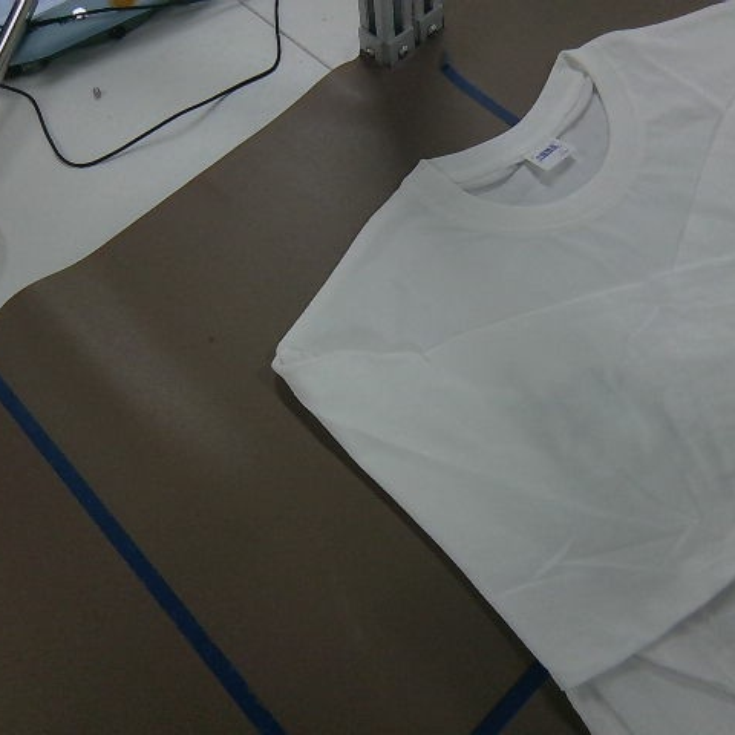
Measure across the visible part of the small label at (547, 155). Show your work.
Actual size: about 2.9 cm
Opposite edges: (534, 165), (565, 144)
Apparent size = sqrt((565 - 534)^2 + (165 - 144)^2) = 37 px
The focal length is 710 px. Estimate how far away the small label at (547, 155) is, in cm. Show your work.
Depth = focal length * actual size / apparent size = 710 * 2.9 / 37 = 55.6 cm
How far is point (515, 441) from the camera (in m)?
0.431
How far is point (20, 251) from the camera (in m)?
0.638
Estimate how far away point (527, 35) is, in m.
0.574
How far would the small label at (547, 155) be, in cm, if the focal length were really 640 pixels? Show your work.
Depth = focal length * actual size / apparent size = 640 * 2.9 / 37 = 50.2 cm
